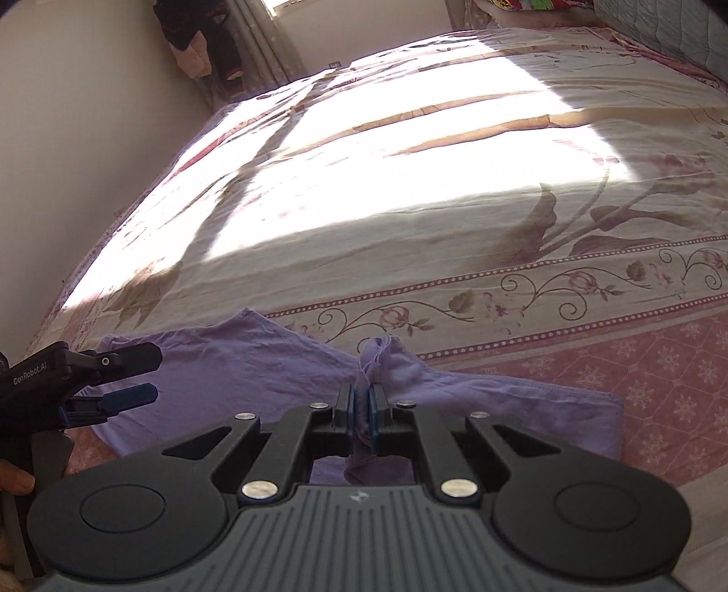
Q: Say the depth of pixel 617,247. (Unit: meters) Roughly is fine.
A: 0.23 meters.
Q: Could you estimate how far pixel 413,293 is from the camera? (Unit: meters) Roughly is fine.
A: 0.28 meters.
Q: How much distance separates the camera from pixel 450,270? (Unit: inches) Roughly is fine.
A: 11 inches.
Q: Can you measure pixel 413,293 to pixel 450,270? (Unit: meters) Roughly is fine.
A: 0.04 meters.
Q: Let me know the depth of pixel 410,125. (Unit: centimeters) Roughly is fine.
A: 51 centimeters.
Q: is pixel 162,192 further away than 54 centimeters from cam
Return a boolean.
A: True
